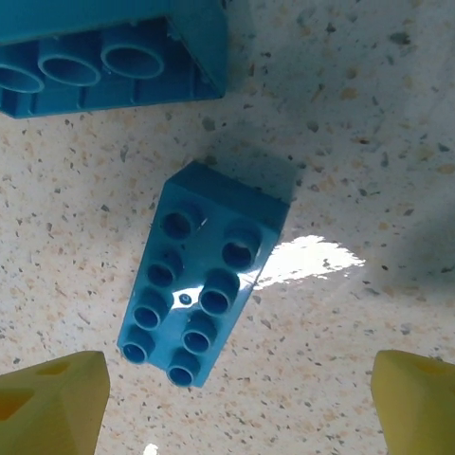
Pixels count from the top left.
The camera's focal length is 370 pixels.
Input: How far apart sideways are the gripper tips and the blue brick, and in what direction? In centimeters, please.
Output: left by 1.1 centimetres
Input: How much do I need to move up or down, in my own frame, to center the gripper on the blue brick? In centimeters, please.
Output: up by 1.5 centimetres
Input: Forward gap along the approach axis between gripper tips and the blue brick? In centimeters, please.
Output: 2.0 centimetres
